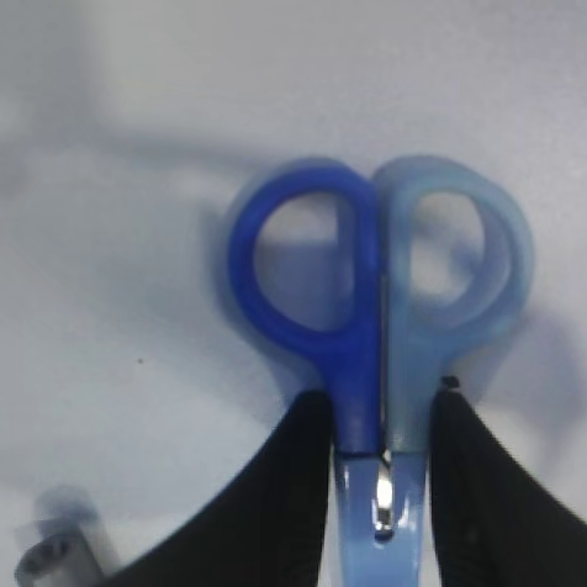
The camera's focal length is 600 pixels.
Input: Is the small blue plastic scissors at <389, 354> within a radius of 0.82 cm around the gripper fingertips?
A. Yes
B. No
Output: B.
